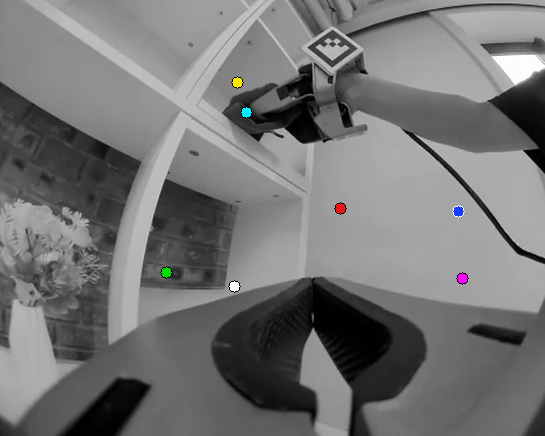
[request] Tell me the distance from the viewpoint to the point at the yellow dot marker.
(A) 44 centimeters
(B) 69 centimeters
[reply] A
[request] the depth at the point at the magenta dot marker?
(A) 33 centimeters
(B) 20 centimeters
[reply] A
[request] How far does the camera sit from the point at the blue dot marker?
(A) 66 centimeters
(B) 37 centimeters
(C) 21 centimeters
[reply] B
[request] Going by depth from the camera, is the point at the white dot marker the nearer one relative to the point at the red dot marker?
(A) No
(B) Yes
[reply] B
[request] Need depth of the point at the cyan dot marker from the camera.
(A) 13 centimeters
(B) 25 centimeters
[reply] B
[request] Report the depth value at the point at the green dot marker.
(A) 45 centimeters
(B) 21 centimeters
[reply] A
